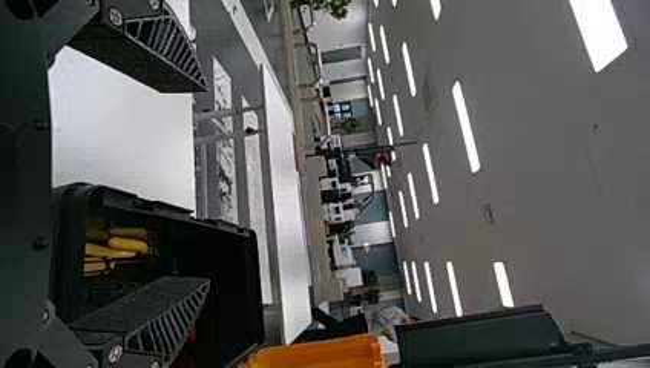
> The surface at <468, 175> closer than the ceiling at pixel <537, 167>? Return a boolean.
false
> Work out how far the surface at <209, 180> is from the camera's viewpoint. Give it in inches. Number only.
97.3
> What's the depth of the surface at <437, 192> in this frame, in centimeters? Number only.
624.2
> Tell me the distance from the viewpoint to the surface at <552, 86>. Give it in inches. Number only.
100.8
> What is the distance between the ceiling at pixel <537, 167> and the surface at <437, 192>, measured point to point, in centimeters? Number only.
333.2
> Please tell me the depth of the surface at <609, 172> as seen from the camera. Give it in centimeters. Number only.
213.8
